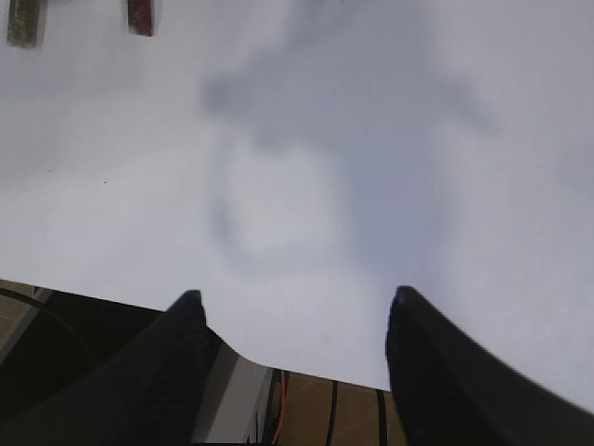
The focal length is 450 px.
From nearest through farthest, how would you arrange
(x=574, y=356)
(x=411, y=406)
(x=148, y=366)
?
1. (x=148, y=366)
2. (x=411, y=406)
3. (x=574, y=356)

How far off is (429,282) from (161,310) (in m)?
0.188

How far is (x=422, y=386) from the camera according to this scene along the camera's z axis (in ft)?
0.305

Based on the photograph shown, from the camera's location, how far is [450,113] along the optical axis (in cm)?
30.0

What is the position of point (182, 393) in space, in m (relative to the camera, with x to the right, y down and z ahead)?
(-0.024, 0.039, 0.096)

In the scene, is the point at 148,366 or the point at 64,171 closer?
the point at 148,366

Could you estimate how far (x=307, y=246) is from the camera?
31.4 centimetres

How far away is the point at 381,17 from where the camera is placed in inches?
11.51

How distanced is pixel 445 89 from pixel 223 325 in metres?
0.220

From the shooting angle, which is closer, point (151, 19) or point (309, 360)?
point (151, 19)

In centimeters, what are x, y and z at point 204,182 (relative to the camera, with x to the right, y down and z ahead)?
(-6.4, -1.6, 30.9)

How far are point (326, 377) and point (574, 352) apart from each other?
17.4cm

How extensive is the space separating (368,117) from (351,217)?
0.068 m

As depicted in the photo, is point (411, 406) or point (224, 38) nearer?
point (411, 406)

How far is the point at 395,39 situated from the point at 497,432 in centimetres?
27.2

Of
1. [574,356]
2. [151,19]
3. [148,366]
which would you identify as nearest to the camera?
[148,366]

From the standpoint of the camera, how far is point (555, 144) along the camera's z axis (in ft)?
0.987

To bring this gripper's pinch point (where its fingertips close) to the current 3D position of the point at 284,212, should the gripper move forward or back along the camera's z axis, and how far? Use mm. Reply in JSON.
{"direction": "forward", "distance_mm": 190}

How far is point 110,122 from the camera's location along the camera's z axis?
305 mm

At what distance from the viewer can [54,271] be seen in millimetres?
320

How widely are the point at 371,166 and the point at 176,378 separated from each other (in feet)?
0.765

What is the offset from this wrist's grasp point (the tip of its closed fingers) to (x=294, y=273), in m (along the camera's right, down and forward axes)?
(-0.002, 0.022, 0.196)

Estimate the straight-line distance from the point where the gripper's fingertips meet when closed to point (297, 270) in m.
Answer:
0.196

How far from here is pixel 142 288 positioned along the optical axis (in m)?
0.320

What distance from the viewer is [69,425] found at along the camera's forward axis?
0.064 m

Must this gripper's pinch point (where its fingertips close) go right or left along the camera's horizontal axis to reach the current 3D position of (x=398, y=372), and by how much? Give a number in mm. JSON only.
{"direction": "right", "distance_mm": 25}

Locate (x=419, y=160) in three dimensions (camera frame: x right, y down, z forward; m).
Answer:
(0.080, -0.030, 0.304)
